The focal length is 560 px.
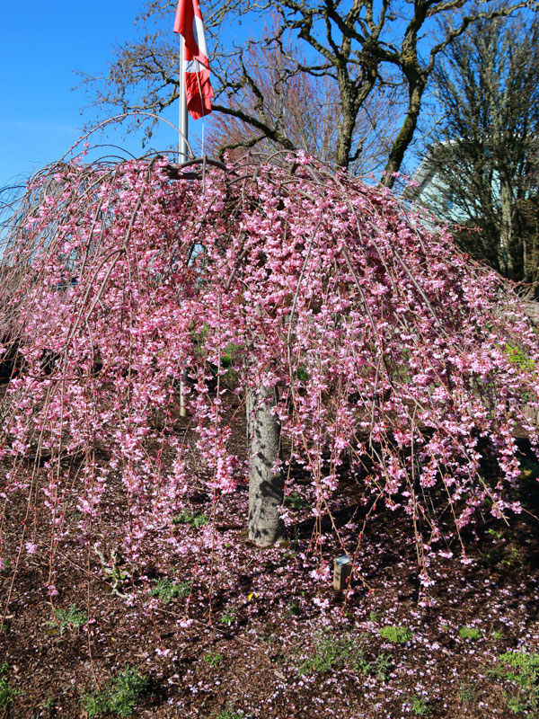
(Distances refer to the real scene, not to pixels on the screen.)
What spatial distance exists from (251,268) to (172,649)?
1960mm

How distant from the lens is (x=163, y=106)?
746cm

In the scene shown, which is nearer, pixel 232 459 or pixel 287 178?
pixel 232 459

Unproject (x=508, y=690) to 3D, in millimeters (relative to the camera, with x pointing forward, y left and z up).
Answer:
(2607, -1118, -1551)

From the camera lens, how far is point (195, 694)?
2539 mm

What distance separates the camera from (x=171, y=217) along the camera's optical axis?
8.63 feet

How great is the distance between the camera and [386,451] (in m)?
2.31

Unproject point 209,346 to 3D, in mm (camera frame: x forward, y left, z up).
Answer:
(2439, 262, 57)

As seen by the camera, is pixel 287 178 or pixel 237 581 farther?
pixel 237 581

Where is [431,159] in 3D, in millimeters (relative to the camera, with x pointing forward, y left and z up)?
(10680, -3112, 3836)

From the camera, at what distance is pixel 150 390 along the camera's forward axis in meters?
2.36

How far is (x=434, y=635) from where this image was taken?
9.84 feet

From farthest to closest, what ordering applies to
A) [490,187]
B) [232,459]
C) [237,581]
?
[490,187], [237,581], [232,459]

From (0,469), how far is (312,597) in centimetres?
330

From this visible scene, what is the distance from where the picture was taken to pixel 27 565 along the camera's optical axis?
11.9ft

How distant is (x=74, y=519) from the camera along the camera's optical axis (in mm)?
4293

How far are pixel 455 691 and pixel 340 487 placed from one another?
8.00 ft

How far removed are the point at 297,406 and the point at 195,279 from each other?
759 millimetres

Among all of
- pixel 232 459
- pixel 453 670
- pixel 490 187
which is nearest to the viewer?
pixel 232 459

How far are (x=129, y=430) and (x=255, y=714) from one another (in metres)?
1.37

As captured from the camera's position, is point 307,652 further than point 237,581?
No

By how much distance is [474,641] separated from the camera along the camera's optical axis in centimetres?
298

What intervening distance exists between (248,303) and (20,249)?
4.02ft
